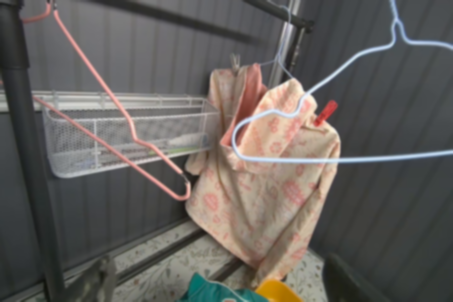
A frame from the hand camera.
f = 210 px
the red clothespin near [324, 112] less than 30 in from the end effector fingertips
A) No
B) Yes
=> B
